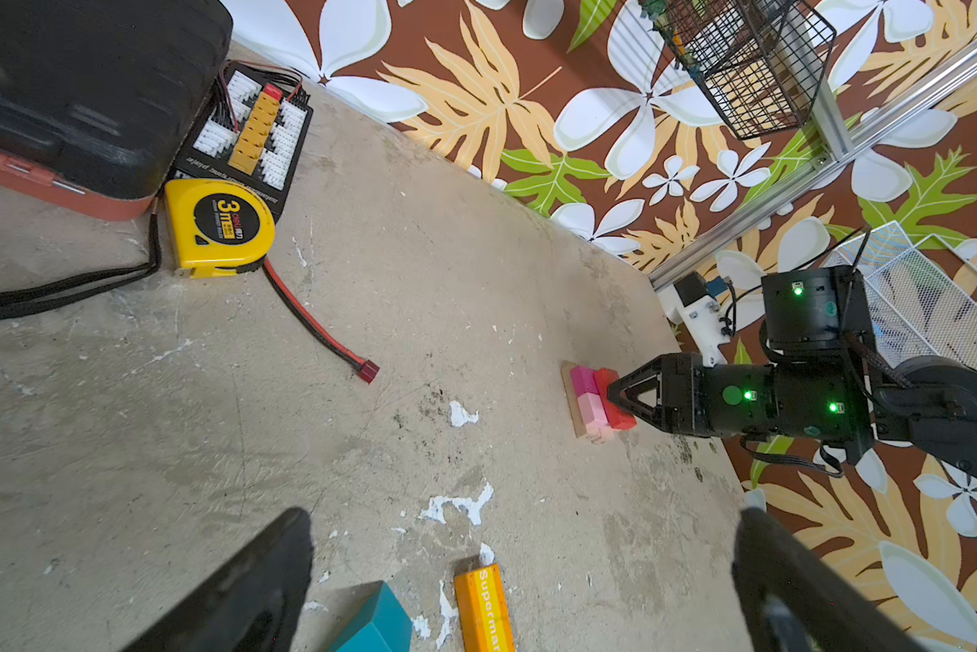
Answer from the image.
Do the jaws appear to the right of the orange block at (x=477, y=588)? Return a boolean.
true
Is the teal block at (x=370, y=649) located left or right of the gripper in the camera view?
left
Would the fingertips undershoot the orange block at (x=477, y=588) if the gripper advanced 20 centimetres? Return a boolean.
false
